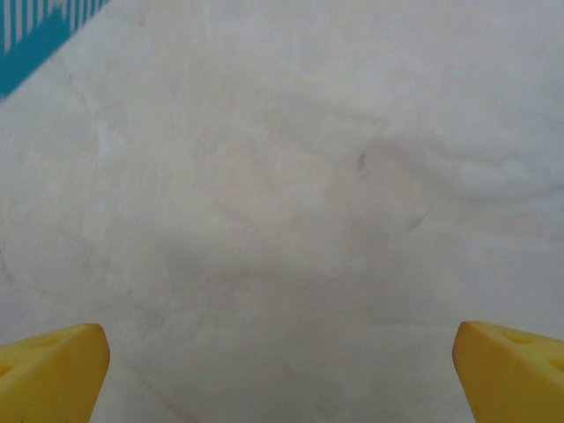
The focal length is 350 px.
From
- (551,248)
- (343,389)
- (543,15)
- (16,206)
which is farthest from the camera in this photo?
(543,15)

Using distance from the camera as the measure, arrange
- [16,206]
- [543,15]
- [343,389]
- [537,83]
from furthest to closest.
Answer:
1. [543,15]
2. [537,83]
3. [16,206]
4. [343,389]

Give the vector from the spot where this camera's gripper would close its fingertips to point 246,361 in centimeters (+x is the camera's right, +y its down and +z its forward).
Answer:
(-1.3, 2.4, 4.4)

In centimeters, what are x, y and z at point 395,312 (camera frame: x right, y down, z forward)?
(4.9, 4.2, 14.4)

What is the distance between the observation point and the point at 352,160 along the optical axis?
0.183 metres

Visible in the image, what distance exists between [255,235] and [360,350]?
0.068 m

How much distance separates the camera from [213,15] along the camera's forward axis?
254mm

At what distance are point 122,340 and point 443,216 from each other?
0.507ft

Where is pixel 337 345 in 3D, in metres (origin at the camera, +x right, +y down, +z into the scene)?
(0.025, 0.054, 0.139)

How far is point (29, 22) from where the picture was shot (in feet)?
0.862

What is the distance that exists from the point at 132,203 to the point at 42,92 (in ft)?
0.377

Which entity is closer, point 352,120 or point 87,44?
point 352,120

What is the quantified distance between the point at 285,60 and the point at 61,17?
0.197 metres

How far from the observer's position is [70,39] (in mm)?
247

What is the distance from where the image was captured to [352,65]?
0.220 metres

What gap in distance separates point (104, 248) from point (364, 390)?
13.1 cm

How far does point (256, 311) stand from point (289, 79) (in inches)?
5.66

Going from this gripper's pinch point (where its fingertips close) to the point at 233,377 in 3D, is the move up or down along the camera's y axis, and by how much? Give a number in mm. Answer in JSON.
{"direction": "down", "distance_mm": 29}

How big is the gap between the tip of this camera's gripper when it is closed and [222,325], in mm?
58

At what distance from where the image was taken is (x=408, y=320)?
0.142 m

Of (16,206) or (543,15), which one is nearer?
(16,206)

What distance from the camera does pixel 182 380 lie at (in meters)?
0.135

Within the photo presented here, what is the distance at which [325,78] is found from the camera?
215 mm

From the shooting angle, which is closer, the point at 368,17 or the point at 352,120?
the point at 352,120

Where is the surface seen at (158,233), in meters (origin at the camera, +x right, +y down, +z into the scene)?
(-0.057, 0.010, 0.167)

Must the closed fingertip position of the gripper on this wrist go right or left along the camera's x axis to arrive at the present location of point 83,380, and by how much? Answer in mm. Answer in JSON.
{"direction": "left", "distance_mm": 48}

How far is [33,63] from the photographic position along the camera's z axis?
0.262 meters
